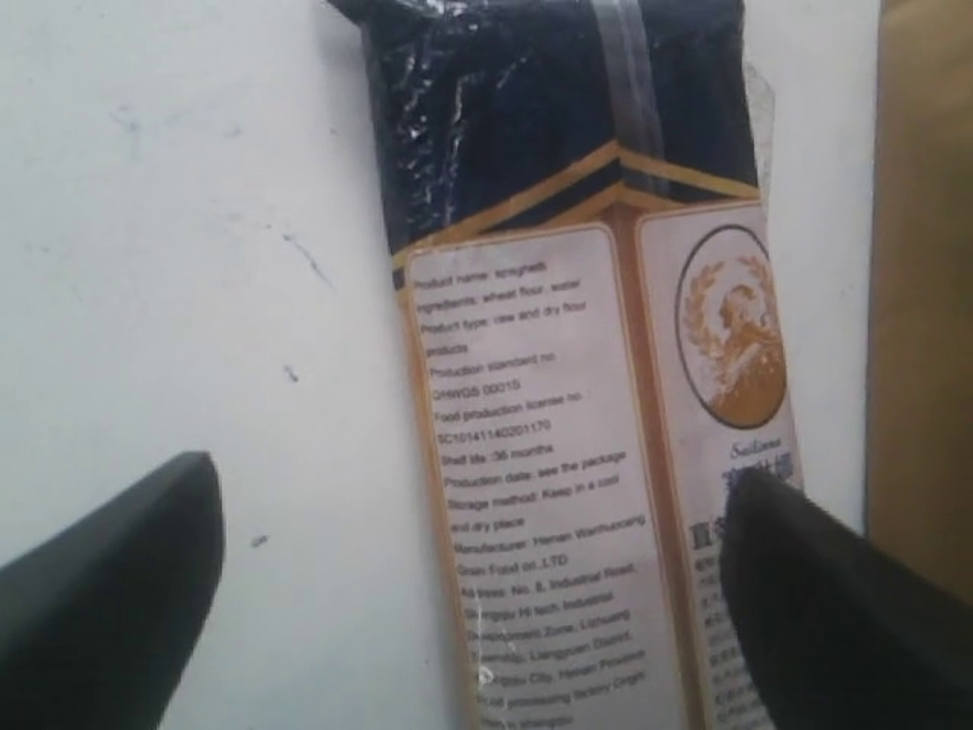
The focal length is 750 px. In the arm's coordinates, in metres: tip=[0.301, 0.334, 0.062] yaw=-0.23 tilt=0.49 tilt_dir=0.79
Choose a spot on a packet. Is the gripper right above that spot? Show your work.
Packet: pixel (583, 280)
Where the gripper would land: (429, 494)
Offset right in the image ~ 0.027 m
Offset up in the image ~ 0.044 m
Image right, in the arm's axes = (cos(yaw), sin(yaw)) = (cos(-0.23), sin(-0.23)) = (0.974, -0.228)
Image up, in the arm's axes = (-sin(yaw), cos(yaw)) = (0.228, 0.974)
Move = offset right * image right + offset up * image up = 0.027 * (0.974, -0.228) + 0.044 * (0.228, 0.974) = (0.036, 0.037) m
Goal = tip + move = (0.301, 0.334) + (0.036, 0.037) = (0.337, 0.371) m
Distance to move = sqrt(0.036**2 + 0.037**2) = 0.052 m
Lined up (within 0.02 m)? 0.052 >= 0.02, so no
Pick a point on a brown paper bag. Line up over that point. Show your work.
Brown paper bag: pixel (920, 358)
Where the gripper would land: (429, 494)
Offset right in the image ~ 0.128 m
Offset up in the image ~ 0.031 m
Image right, in the arm's axes = (cos(yaw), sin(yaw)) = (cos(-0.23), sin(-0.23)) = (0.974, -0.228)
Image up, in the arm's axes = (-sin(yaw), cos(yaw)) = (0.228, 0.974)
Move = offset right * image right + offset up * image up = 0.128 * (0.974, -0.228) + 0.031 * (0.228, 0.974) = (0.132, 0.001) m
Goal = tip + move = (0.301, 0.334) + (0.132, 0.001) = (0.433, 0.335) m
Distance to move = sqrt(0.132**2 + 0.001**2) = 0.132 m
Lined up to begin with (within 0.02 m)? 0.132 >= 0.02, so no
